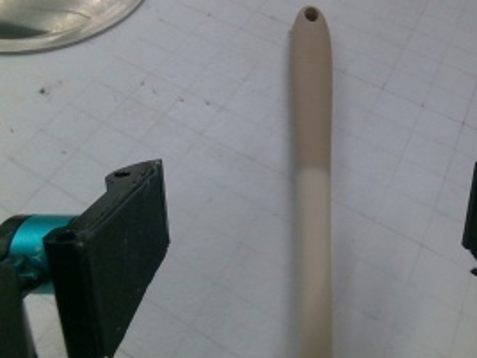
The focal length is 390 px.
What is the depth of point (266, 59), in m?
0.229
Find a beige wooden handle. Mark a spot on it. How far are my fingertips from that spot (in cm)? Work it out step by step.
Where the fingertips would meet: at (310, 189), depth ≈ 11.4 cm
Beige wooden handle: at (310, 38), depth ≈ 22.3 cm
Ahead = object depth - fingertip depth = 22.3 - 11.4 = 10.9 cm
Right of the fingertips ≈ 0.9 cm
Down from the fingertips ≈ -8.0 cm
Distance = √(ahead² + right² + down²) = √(10.9² + 0.9² + (-8.0)²) = 13.6 cm
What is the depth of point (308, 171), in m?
0.188
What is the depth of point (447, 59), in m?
0.239
